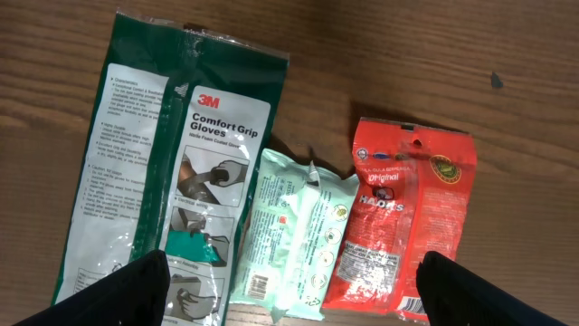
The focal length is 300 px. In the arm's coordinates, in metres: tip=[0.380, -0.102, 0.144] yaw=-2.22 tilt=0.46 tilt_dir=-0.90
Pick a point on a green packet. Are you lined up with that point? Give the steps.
Green packet: pixel (304, 197)
Going straight down, the gripper lands at: (269, 205)
Offset right in the image ~ 0.027 m
Offset up in the image ~ 0.006 m
Image right, in the arm's axes = (cos(yaw), sin(yaw)) = (cos(-2.22), sin(-2.22)) = (-0.605, -0.797)
Image up, in the arm's axes = (-sin(yaw), cos(yaw)) = (0.797, -0.605)
Move = offset right * image right + offset up * image up = 0.027 * (-0.605, -0.797) + 0.006 * (0.797, -0.605) = (-0.012, -0.025) m
Goal = tip + move = (0.380, -0.102) + (-0.012, -0.025) = (0.368, -0.127) m
Length of the move = sqrt((-0.012)**2 + (-0.025)**2) = 0.028 m
Lined up (within 0.02 m)? 0.028 >= 0.02, so no
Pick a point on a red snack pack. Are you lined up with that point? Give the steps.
Red snack pack: pixel (414, 159)
Going straight down, the gripper lands at: (269, 205)
Offset right in the image ~ 0.114 m
Offset up in the image ~ 0.036 m
Image right, in the arm's axes = (cos(yaw), sin(yaw)) = (cos(-2.22), sin(-2.22)) = (-0.605, -0.797)
Image up, in the arm's axes = (-sin(yaw), cos(yaw)) = (0.797, -0.605)
Move = offset right * image right + offset up * image up = 0.114 * (-0.605, -0.797) + 0.036 * (0.797, -0.605) = (-0.040, -0.113) m
Goal = tip + move = (0.380, -0.102) + (-0.040, -0.113) = (0.340, -0.215) m
Length of the move = sqrt((-0.040)**2 + (-0.113)**2) = 0.120 m
Lined up (within 0.02 m)? 0.120 >= 0.02, so no
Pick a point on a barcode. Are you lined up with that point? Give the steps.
Barcode: pixel (258, 284)
Going straight down, the gripper lands at: (269, 205)
Offset right in the image ~ -0.007 m
Offset up in the image ~ -0.063 m
Image right, in the arm's axes = (cos(yaw), sin(yaw)) = (cos(-2.22), sin(-2.22)) = (-0.605, -0.797)
Image up, in the arm's axes = (-sin(yaw), cos(yaw)) = (0.797, -0.605)
Move = offset right * image right + offset up * image up = -0.007 * (-0.605, -0.797) + (-0.063) * (0.797, -0.605) = (-0.046, 0.044) m
Goal = tip + move = (0.380, -0.102) + (-0.046, 0.044) = (0.334, -0.058) m
Length of the move = sqrt((-0.046)**2 + 0.044**2) = 0.064 m
Lined up (within 0.02 m)? 0.064 >= 0.02, so no
